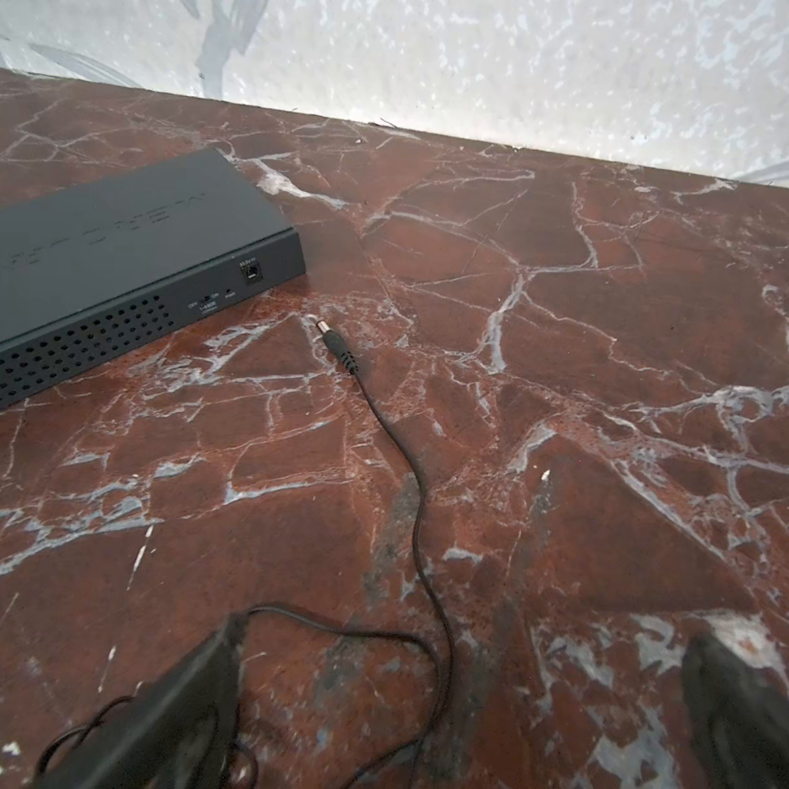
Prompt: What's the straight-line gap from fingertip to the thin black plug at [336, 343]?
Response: It's 15.6 cm.

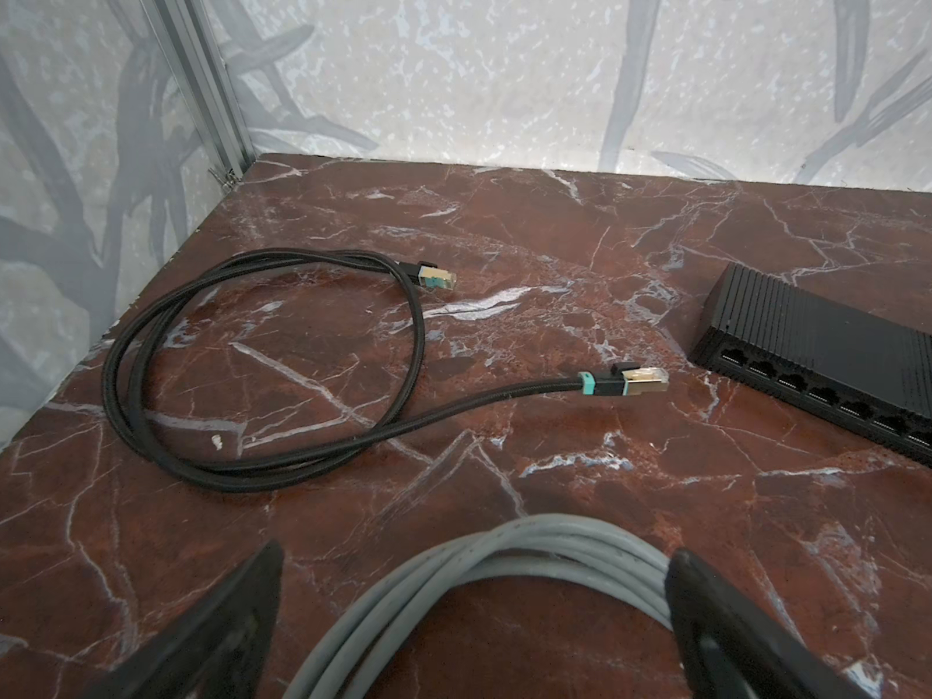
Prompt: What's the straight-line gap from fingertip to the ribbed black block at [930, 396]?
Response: It's 24.4 cm.

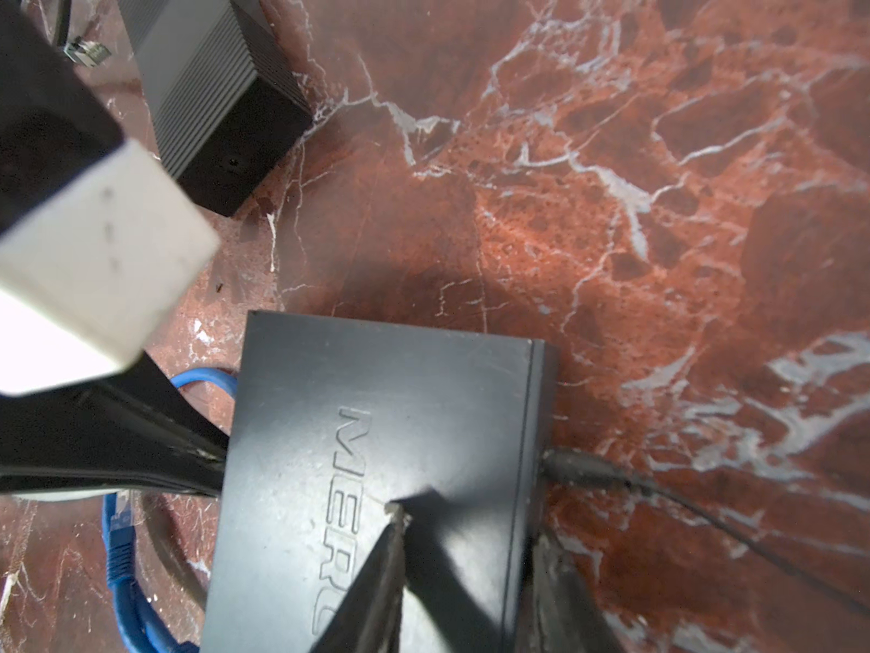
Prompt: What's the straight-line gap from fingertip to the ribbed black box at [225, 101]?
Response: It's 17.5 cm.

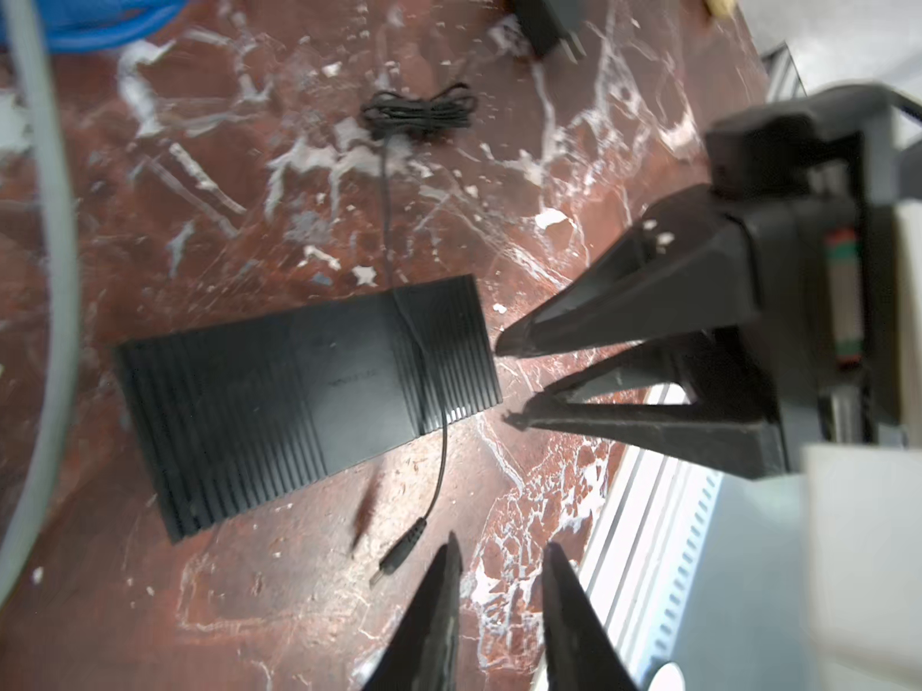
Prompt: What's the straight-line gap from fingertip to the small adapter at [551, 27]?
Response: It's 29.0 cm.

